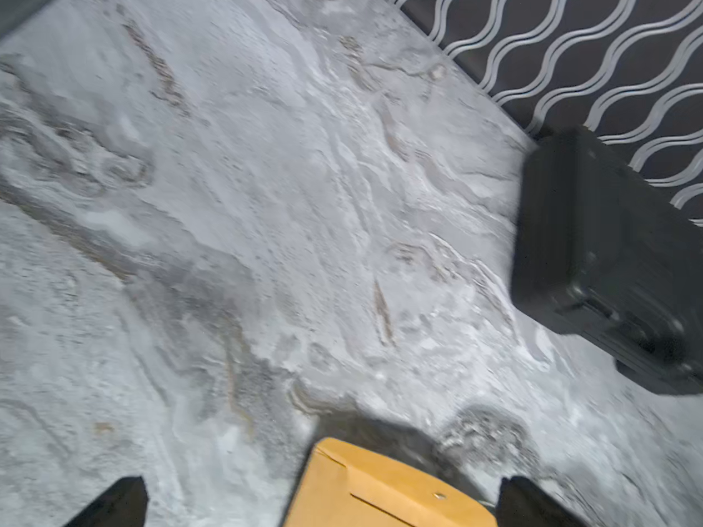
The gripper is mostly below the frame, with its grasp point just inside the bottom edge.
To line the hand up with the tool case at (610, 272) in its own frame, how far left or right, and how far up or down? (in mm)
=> 246 to the right, 44 down
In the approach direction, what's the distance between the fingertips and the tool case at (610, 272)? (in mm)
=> 232
